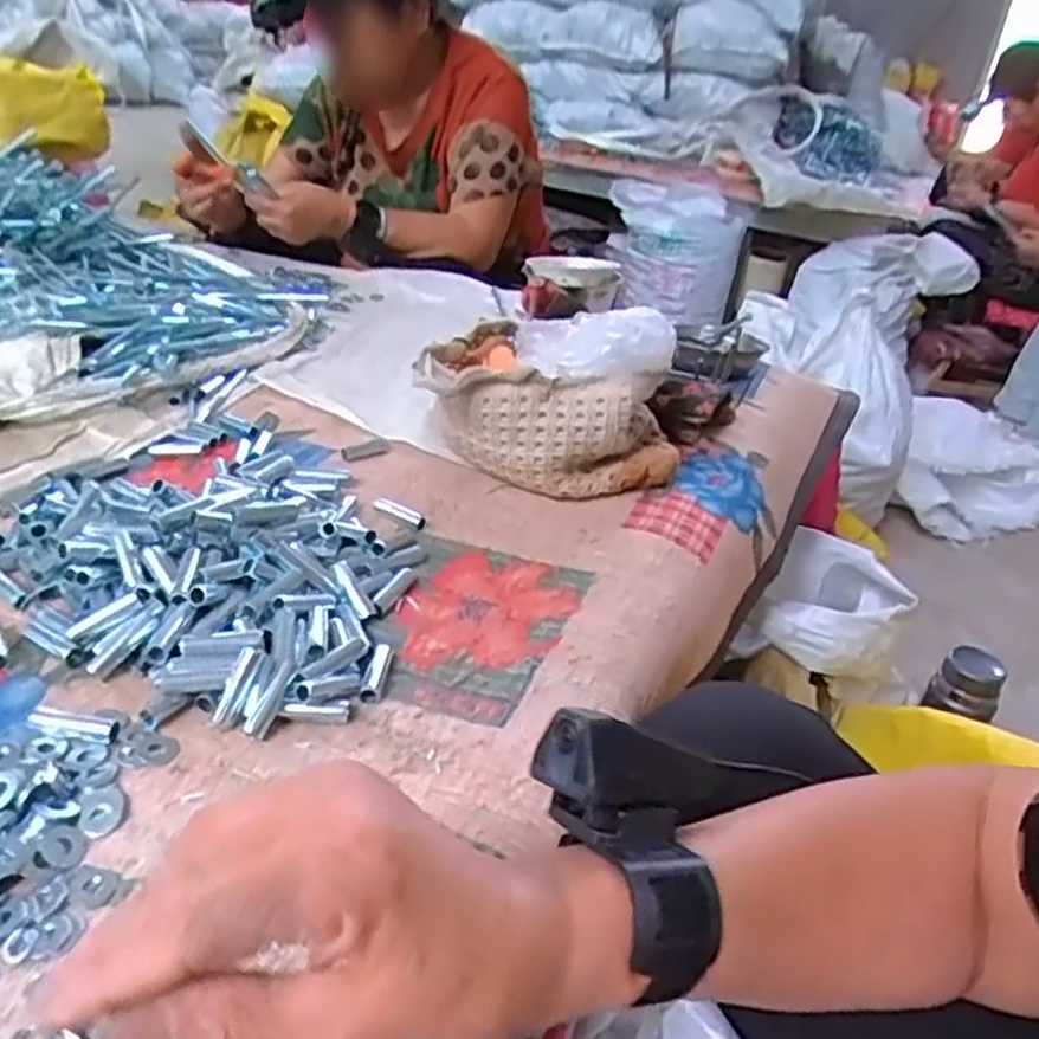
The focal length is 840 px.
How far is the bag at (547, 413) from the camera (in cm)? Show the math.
Opposite edges: (415, 371), (678, 460)
True size ≈ 22.9 cm
Apparent size = √((678 − 415)² + (460 − 371)²) = 278 px
Depth = focal length × true size / apparent size = 840 × 22.9 / 278 = 69.2 cm
